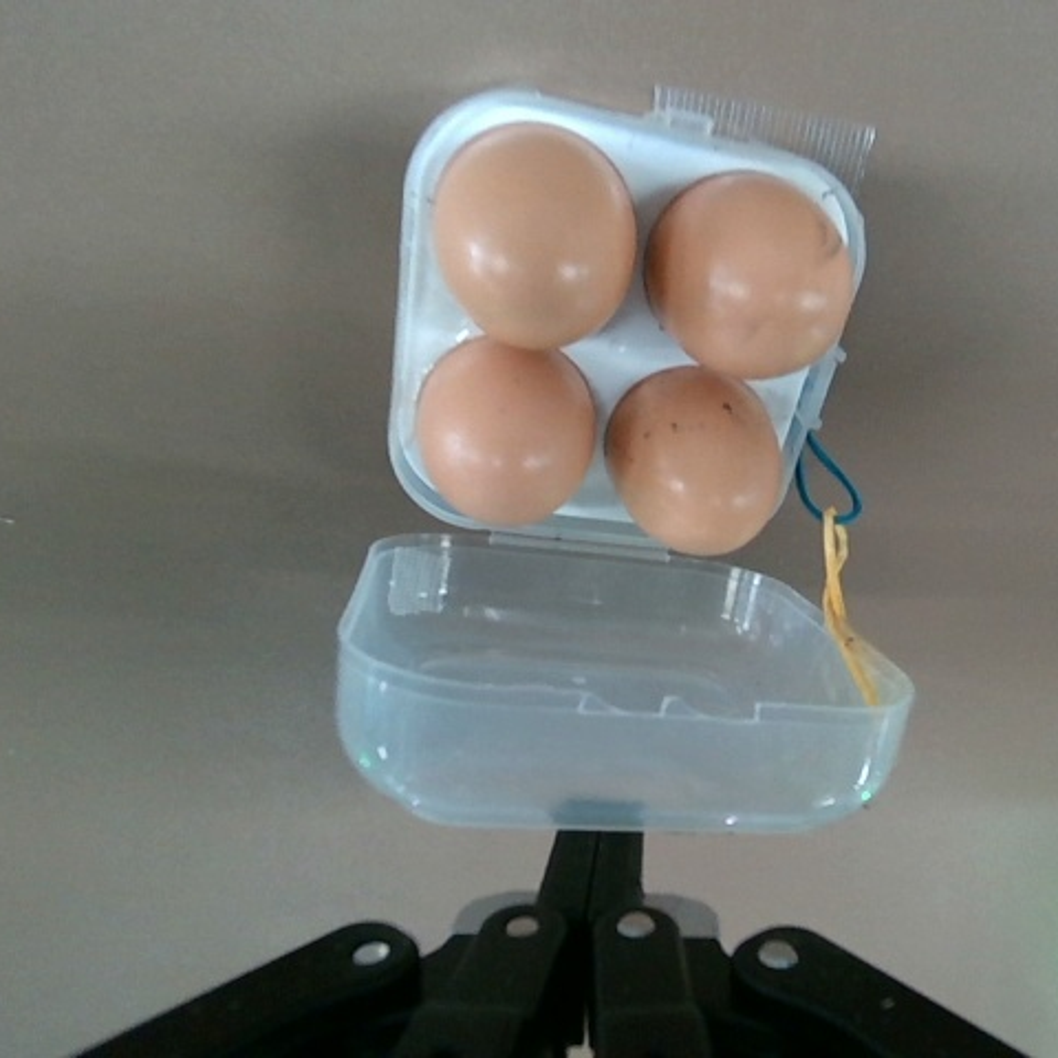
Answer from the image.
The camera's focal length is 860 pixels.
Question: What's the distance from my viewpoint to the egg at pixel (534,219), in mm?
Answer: Around 168 mm

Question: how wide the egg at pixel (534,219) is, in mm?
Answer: Around 42 mm

